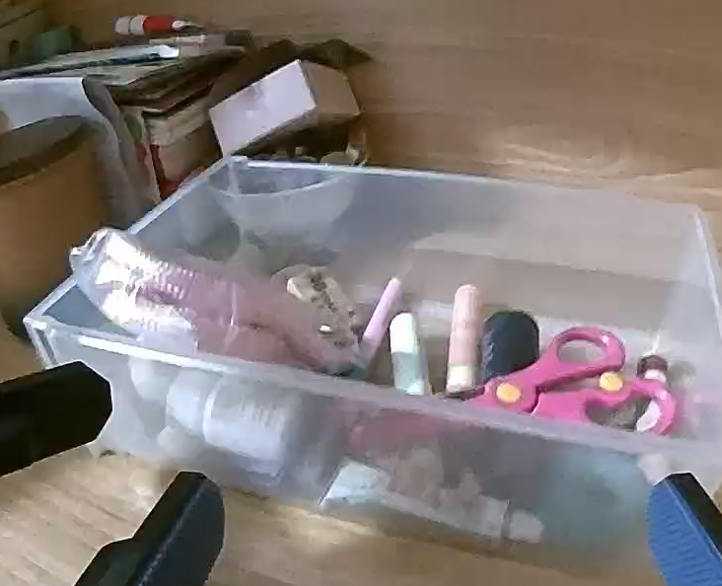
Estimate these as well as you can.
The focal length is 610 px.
In terms of distance to the camera, between the spot at pixel (189, 447) and the spot at pixel (216, 215) the larger belongs to the spot at pixel (216, 215).
Between the spot at pixel (525, 506) and the spot at pixel (99, 305), the one that comes first in depth is the spot at pixel (525, 506).
Of the spot at pixel (275, 102) and the spot at pixel (389, 526), the camera is closer to the spot at pixel (389, 526).
The spot at pixel (525, 506) lies at a distance from the spot at pixel (9, 376) of about 297 mm.
By my estimate, the spot at pixel (9, 376) is 318 mm from the camera.
